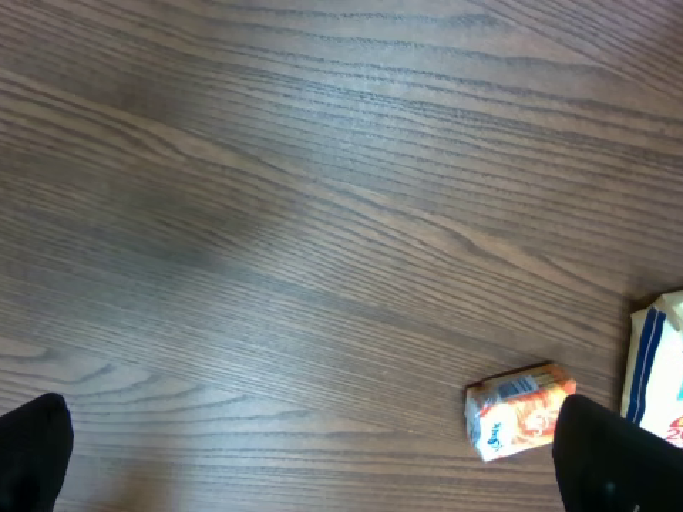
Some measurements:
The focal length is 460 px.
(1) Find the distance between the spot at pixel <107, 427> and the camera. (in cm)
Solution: 31.2cm.
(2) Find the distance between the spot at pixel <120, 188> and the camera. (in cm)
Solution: 26.4cm.
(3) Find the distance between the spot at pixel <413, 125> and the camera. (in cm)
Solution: 28.7cm.
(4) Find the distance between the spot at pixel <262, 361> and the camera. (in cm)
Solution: 31.8cm.
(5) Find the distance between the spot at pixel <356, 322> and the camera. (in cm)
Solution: 32.2cm.
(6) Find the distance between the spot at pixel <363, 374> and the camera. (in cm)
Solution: 33.7cm.
